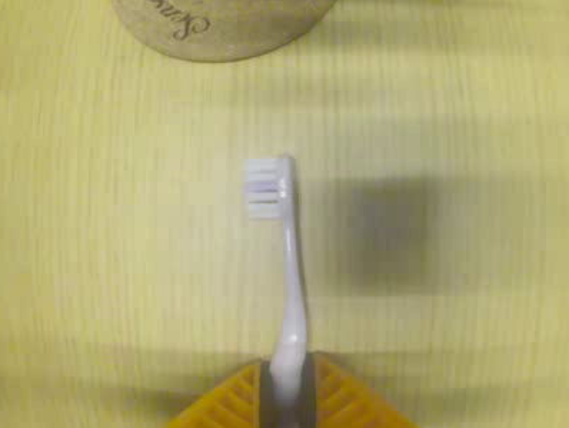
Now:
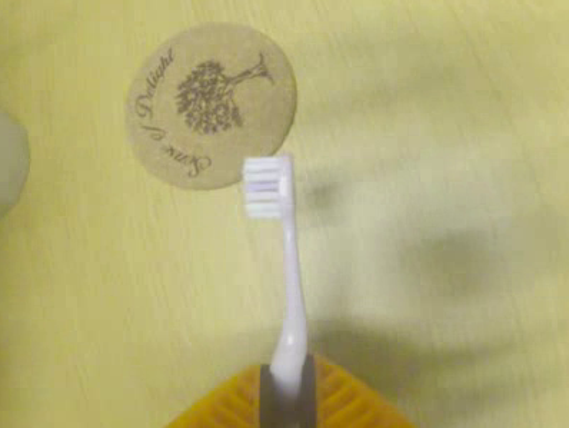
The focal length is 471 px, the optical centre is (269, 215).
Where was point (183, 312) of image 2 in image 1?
[103, 216]
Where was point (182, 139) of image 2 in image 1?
out of view
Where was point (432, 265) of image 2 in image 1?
[453, 231]
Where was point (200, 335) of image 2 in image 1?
[117, 253]
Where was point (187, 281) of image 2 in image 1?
[122, 174]
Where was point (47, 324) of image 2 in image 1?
out of view
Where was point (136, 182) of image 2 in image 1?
[99, 33]
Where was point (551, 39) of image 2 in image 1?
out of view
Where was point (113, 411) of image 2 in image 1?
out of view
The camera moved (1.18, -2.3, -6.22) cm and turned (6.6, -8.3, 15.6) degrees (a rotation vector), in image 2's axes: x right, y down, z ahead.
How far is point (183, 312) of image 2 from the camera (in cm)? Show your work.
Same point in image 1: (103, 216)
Lens distortion: too large to triangulate
Depth ~ 22.6 cm
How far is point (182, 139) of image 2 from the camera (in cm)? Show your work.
Same point in image 1: out of view, so can't triangulate
Depth ~ 23.2 cm
